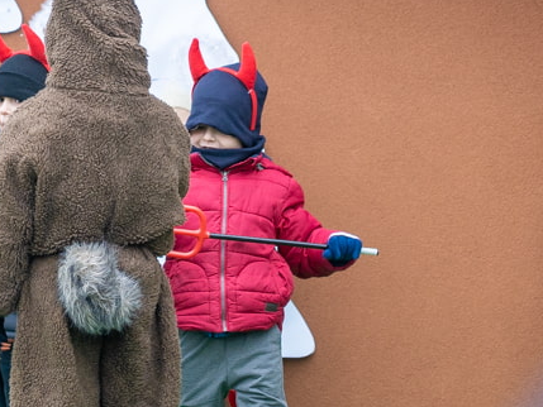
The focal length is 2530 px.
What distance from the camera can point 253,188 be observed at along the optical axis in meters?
8.47

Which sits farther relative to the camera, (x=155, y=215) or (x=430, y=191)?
(x=430, y=191)

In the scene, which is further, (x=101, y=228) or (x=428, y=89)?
(x=428, y=89)

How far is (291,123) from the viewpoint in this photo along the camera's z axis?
11018mm

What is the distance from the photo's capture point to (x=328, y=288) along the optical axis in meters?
10.9

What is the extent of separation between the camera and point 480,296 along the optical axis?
10.7 meters

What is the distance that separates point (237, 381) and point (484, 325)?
2.69 metres

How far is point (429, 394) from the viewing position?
1074 cm

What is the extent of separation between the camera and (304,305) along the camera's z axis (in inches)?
429

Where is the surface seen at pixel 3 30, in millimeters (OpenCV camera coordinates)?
(-1202, -774, 11316)

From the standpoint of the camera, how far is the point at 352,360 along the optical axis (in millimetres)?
10842

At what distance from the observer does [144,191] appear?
663 centimetres

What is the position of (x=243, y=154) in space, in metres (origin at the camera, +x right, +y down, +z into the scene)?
(-0.09, -0.16, 8.42)

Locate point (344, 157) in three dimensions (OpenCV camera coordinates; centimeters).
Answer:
(32, -20, 1093)

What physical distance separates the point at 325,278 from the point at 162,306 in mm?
4135

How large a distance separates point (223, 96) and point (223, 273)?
59cm

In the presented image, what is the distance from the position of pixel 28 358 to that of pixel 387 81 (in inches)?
184

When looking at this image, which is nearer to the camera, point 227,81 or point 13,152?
point 13,152

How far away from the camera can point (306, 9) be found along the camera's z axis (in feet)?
36.2

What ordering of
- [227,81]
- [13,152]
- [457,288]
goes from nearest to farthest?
[13,152] < [227,81] < [457,288]

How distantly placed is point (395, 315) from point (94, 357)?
4.29 meters

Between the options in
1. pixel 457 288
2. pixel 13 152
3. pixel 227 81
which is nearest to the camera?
pixel 13 152

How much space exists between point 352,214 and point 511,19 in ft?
3.52
